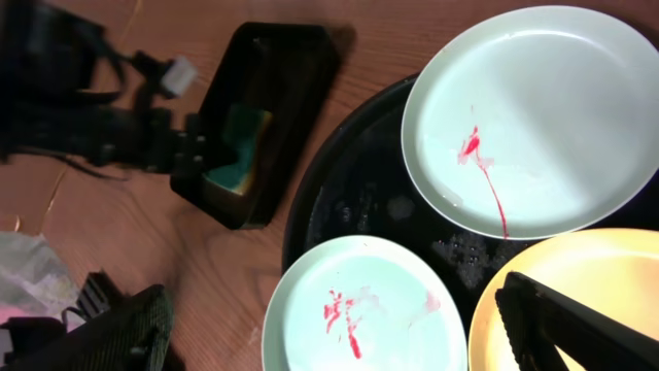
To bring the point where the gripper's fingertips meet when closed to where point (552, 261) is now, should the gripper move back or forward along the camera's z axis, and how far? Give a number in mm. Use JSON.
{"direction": "forward", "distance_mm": 149}

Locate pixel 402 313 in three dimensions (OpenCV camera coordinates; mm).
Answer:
(67, 115, 296)

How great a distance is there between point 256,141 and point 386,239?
215 mm

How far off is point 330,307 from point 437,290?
106 mm

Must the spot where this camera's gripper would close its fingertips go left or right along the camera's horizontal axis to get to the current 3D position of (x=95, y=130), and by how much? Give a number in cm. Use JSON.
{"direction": "left", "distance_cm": 20.7}

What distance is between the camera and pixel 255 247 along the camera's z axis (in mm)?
419

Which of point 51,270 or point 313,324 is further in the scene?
point 51,270

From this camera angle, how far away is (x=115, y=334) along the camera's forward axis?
0.236 feet

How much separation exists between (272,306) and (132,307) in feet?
0.902

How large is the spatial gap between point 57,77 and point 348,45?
0.984ft

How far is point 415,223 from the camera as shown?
314mm

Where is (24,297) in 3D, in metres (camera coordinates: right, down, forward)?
(-0.781, 0.292, 0.855)

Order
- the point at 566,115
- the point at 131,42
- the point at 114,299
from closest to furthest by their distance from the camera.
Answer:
1. the point at 566,115
2. the point at 114,299
3. the point at 131,42

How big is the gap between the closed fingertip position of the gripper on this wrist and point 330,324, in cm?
25.1

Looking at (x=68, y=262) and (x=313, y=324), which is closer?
(x=313, y=324)

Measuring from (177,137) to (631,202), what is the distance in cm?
38.4

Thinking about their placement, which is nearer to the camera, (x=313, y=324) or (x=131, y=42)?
(x=313, y=324)

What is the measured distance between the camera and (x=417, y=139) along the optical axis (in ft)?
1.047

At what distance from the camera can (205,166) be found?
1.171 feet

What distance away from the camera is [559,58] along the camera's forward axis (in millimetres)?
262

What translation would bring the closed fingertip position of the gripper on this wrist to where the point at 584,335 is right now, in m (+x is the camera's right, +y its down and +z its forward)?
(0.051, -0.005, -0.030)

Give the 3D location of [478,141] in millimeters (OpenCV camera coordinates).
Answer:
(134, -37, 293)

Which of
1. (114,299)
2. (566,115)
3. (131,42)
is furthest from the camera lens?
(131,42)

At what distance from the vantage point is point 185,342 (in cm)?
44.4

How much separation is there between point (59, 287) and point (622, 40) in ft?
3.532

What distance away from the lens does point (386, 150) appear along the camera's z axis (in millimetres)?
347

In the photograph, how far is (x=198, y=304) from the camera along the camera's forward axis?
1.471ft
